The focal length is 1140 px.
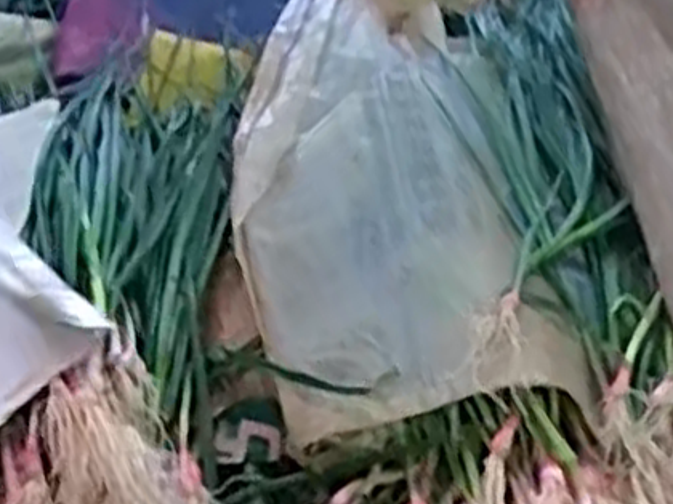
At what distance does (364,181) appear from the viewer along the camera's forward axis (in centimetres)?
84.2

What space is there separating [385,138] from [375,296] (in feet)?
0.534

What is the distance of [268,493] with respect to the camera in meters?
0.742

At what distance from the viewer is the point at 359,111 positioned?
90.7cm

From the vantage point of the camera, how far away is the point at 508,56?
1.108 m

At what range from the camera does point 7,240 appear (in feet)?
2.602

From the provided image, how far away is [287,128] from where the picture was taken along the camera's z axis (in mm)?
905

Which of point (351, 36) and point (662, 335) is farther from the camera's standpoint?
point (351, 36)

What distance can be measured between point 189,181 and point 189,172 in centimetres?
1.1

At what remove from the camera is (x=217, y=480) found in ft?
2.468

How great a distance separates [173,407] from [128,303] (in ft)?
0.295

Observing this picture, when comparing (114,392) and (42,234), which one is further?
(42,234)

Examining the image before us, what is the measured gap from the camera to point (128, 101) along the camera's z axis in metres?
1.098

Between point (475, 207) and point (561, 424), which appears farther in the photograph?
point (475, 207)

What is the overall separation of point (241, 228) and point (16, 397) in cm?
21.5

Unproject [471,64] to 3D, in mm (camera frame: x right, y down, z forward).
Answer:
(122, -170, 1047)

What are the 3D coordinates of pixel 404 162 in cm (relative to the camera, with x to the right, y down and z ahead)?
(5.0, -6.7, 85.5)

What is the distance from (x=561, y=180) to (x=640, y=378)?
7.85 inches

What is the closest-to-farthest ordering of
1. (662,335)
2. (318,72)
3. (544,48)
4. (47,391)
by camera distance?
(47,391) < (662,335) < (318,72) < (544,48)

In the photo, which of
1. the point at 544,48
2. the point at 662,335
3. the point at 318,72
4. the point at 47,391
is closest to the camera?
the point at 47,391

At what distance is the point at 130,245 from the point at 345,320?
0.186 meters

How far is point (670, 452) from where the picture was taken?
736mm

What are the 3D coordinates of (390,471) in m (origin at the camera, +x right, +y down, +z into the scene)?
(0.034, 0.140, 0.732)
